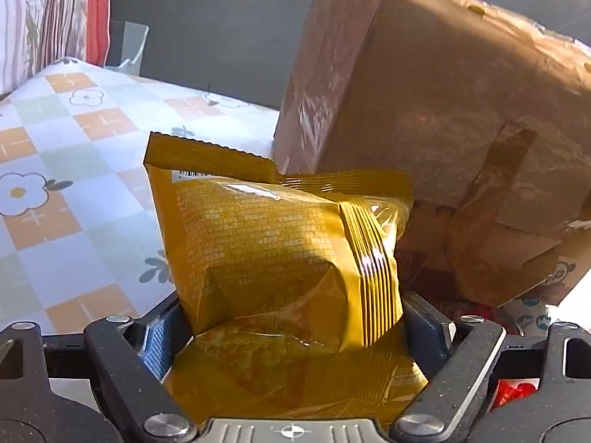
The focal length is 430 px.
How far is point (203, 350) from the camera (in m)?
0.120
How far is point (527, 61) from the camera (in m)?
0.207
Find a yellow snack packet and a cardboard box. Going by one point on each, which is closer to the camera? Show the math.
Yellow snack packet: pixel (284, 277), depth ~ 12.0 cm
Cardboard box: pixel (528, 147), depth ~ 24.5 cm
Compare the depths: 12.0 < 24.5
Closer to the camera: yellow snack packet
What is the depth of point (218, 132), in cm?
45.4
